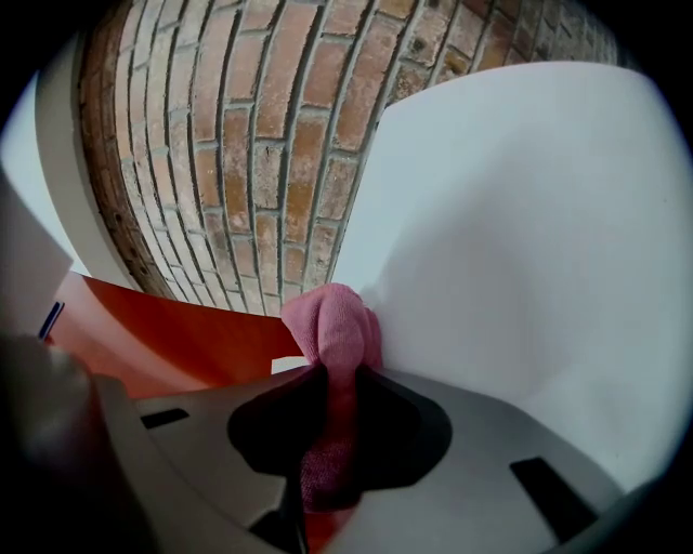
Distance from the spot at pixel 416,194 to the cloth at 331,324? Approx. 110 mm.
Which one is deeper in the image, the spot at pixel 273,278 or the cloth at 331,324? The spot at pixel 273,278.
Is the spot at pixel 247,322 nearer to the point the photo was taken from than the spot at pixel 332,416? No.
I'd like the distance from the camera to the spot at pixel 416,194. Approx. 105 mm.
At what distance from the camera does the spot at pixel 229,271 appear? Approx. 378 mm.
